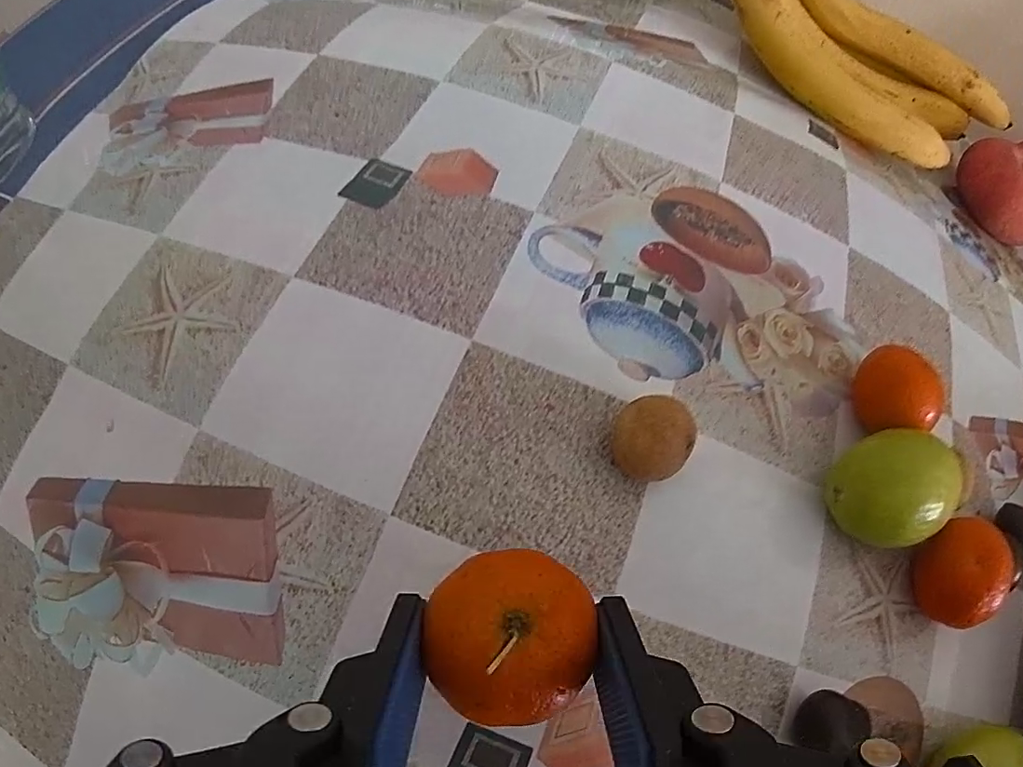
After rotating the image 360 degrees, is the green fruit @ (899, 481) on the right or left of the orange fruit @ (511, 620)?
Right.
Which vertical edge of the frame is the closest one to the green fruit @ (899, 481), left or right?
Right.
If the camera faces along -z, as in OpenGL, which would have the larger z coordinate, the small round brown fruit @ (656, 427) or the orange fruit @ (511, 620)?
The orange fruit.
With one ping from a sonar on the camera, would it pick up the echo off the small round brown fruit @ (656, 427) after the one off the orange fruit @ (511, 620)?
Yes.
